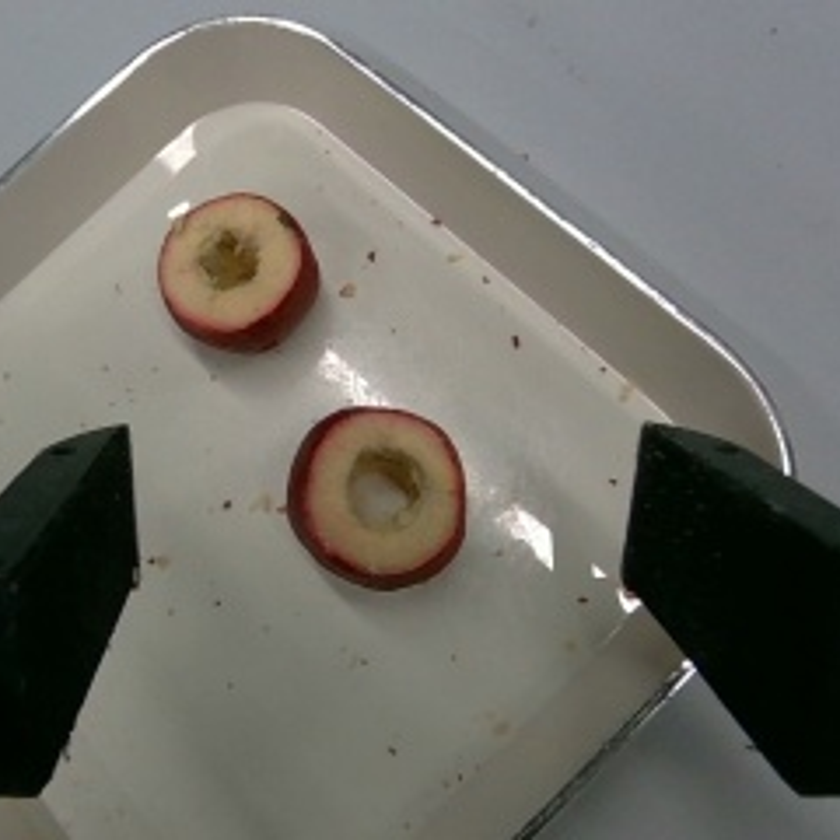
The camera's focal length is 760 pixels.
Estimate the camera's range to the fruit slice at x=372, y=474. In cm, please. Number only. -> 12.6
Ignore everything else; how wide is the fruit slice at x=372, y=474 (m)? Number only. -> 0.028
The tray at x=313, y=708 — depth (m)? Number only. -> 0.133
